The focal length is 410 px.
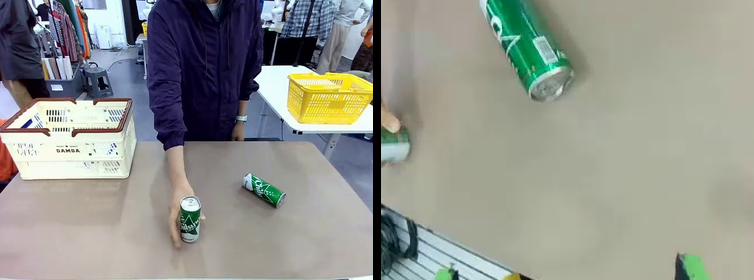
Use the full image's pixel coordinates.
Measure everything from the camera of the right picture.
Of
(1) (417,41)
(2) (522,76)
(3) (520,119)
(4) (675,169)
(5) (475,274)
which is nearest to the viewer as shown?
(4) (675,169)

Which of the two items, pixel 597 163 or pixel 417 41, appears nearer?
pixel 597 163

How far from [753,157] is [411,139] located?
0.469 m

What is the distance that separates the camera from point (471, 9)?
1.604 ft

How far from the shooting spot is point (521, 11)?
38.5cm

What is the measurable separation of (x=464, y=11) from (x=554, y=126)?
211mm

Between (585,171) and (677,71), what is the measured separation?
0.135 metres

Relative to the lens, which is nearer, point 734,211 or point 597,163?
point 734,211

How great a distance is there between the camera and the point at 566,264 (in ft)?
1.369

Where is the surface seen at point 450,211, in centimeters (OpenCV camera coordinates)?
(-15.9, 9.7, 52.4)

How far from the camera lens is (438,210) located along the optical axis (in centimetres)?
54.0

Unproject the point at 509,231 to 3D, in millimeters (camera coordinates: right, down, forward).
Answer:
(-69, 108, 464)

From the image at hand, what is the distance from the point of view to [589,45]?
1.285ft

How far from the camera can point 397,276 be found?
34.87 inches

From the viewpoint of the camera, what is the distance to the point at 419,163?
0.561m

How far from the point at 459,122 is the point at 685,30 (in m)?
0.305

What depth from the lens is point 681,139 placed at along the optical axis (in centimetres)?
34.2
